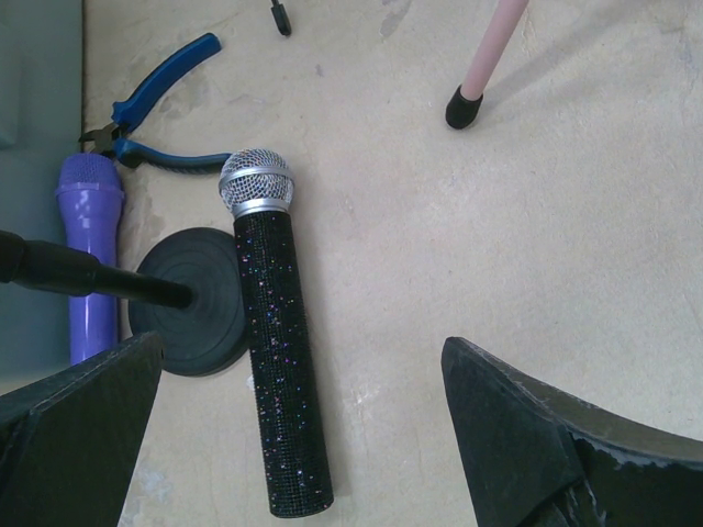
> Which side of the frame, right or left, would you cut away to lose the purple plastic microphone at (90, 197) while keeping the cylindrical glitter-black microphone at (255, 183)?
left
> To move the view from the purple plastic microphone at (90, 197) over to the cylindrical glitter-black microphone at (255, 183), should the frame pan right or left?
right
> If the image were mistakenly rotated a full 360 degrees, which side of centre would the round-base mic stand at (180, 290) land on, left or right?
left
